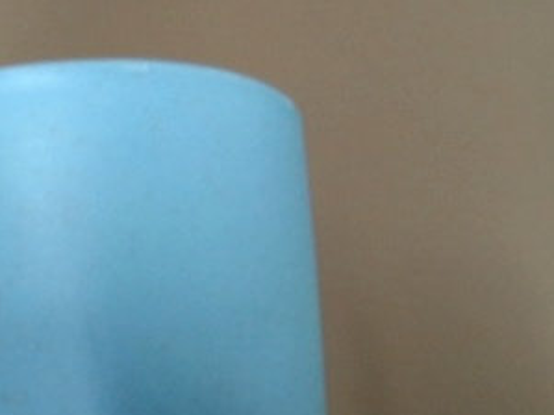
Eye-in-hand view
Measured from the camera, point [310, 264] is 10.7 centimetres away.
The estimated depth of point [419, 138] from the camera is 48.7 centimetres.
The z-distance from the camera to point [510, 65] is 51.4 centimetres.
Out of point [210, 310] and point [475, 304], the one further from the camera is point [475, 304].
The camera depth at point [154, 204] is 8.4 centimetres.
